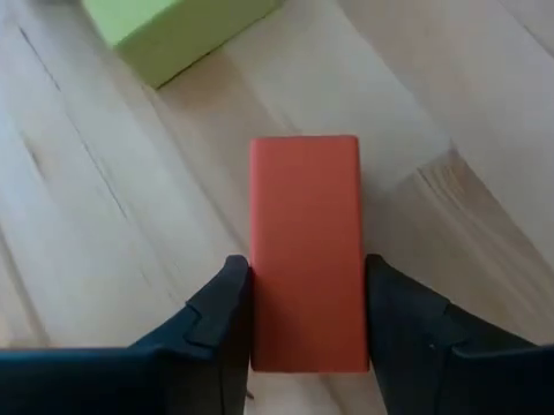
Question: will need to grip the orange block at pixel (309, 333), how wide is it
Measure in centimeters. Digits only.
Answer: 2.8

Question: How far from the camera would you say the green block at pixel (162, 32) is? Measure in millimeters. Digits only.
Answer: 125

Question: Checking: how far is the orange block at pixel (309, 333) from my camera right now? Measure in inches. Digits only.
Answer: 3.5

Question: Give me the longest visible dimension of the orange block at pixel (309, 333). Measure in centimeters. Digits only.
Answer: 5.8

